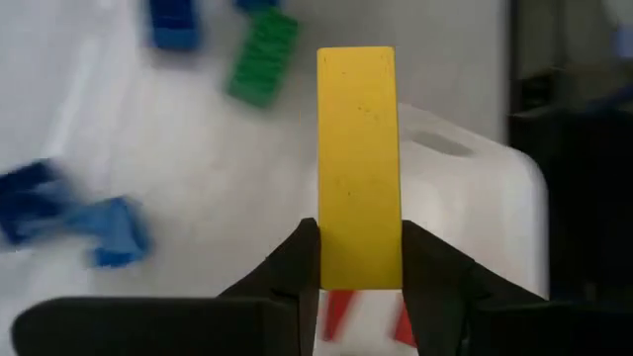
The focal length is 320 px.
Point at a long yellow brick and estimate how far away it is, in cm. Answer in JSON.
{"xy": [358, 158], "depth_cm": 9.6}
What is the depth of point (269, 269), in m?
0.070
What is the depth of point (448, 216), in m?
0.266
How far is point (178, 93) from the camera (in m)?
0.200
